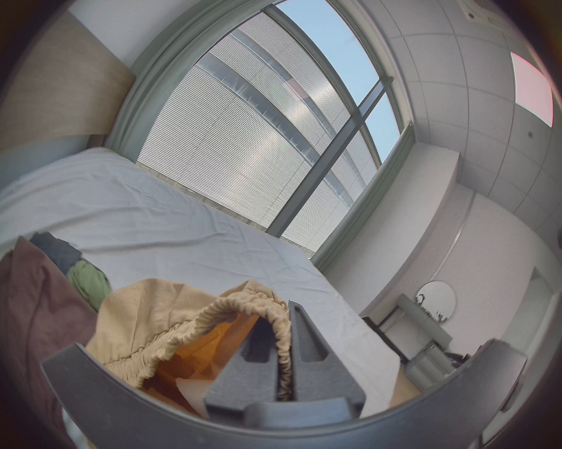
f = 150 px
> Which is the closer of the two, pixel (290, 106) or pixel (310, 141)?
Pixel (290, 106) is closest.
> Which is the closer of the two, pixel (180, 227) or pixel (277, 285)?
Pixel (180, 227) is closest.
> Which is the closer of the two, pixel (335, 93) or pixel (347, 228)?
Pixel (335, 93) is closest.
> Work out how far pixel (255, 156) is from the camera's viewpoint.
It's 116.9 centimetres away.
